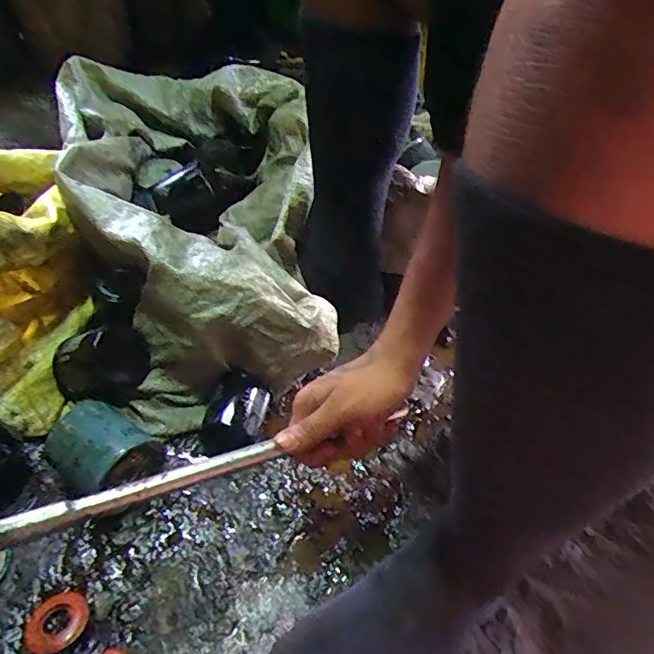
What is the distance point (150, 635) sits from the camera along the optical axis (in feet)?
1.437

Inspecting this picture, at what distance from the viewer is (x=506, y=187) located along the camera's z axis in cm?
15.4

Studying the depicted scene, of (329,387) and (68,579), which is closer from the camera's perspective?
(329,387)

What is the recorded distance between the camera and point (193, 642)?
439mm

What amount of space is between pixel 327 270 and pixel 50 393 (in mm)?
364

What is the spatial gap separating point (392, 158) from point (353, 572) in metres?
0.432

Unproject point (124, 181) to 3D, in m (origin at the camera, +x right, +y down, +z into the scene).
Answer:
(-0.281, -0.202, 0.707)

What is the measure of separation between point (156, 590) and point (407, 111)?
20.78 inches

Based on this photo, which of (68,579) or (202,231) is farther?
(202,231)

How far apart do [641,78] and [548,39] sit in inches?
1.03

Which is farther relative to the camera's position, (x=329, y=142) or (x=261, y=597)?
(x=329, y=142)

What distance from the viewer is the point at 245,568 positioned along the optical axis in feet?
1.598

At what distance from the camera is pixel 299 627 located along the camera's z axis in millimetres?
385

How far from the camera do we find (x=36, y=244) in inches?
21.12

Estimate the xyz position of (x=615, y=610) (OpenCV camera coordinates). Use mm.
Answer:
(271, 267, 479)

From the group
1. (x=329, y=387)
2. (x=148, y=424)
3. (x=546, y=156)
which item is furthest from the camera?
(x=148, y=424)

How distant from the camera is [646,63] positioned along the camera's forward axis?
124mm

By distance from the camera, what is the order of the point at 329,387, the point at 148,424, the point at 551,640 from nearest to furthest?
the point at 329,387, the point at 551,640, the point at 148,424

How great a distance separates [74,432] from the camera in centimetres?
48.4

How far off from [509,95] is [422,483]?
18.78 inches

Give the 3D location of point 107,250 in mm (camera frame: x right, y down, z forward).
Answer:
(-280, -97, 649)

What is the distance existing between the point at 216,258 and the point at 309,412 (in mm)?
215

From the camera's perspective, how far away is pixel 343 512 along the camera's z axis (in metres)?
0.533
